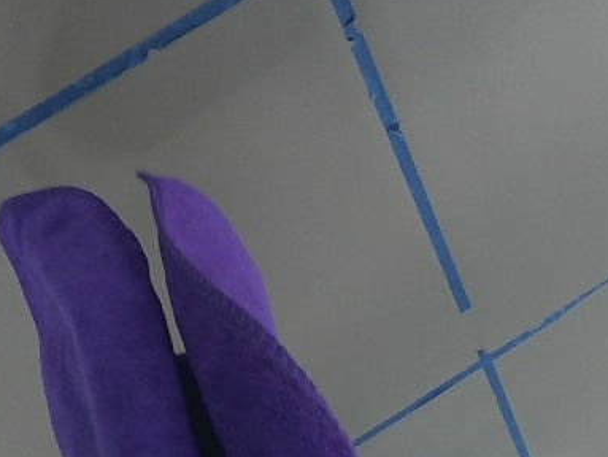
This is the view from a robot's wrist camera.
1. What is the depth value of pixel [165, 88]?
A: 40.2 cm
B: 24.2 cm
A
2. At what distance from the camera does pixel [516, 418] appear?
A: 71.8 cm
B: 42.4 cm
A
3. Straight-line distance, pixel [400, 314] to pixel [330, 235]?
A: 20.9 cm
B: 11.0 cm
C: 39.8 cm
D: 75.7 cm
B
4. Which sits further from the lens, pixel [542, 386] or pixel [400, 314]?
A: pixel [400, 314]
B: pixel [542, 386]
B
